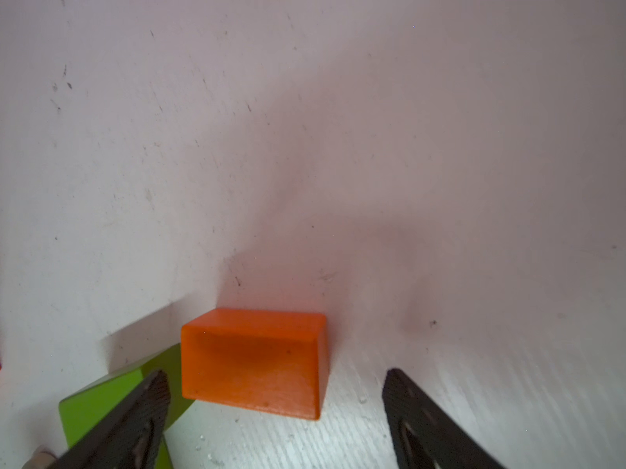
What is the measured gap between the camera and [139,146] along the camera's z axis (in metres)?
0.144

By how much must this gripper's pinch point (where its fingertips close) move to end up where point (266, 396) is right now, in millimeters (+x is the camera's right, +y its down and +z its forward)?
(-7, 9, 7)

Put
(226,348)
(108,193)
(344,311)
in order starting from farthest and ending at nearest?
(108,193) > (344,311) > (226,348)

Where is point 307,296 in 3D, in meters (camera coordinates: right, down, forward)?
(-0.004, 0.028, 0.129)

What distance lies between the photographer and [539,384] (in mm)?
114

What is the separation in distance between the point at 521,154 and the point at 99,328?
0.763 ft

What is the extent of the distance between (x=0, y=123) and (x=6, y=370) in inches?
6.65

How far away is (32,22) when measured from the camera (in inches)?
6.35

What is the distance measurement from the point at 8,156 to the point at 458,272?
0.958 feet

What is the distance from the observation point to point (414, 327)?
122 mm

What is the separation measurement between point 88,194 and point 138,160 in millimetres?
43

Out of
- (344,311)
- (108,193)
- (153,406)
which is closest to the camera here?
(153,406)

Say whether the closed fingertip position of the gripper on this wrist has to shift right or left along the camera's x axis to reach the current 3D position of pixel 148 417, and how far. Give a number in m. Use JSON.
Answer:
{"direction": "left", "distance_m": 0.038}

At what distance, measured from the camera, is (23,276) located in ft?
0.525

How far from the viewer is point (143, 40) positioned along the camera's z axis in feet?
0.476

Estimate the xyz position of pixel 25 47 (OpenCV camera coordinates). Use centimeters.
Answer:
(-20.5, -12.5, 16.2)

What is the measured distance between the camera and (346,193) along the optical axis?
0.413 ft

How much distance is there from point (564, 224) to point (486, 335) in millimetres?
49

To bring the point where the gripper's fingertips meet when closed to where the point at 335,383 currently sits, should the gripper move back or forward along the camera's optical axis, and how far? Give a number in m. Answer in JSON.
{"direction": "forward", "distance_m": 0.033}

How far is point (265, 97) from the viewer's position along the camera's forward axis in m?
0.132

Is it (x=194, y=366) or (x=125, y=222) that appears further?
(x=125, y=222)

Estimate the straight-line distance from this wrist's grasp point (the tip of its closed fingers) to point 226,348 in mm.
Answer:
27

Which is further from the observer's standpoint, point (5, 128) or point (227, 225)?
point (5, 128)

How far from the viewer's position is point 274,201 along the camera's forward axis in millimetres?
131

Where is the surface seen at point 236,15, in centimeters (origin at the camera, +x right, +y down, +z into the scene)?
(-4.1, -10.9, 13.6)

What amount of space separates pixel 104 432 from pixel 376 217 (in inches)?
4.56

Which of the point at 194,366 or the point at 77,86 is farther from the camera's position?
the point at 77,86
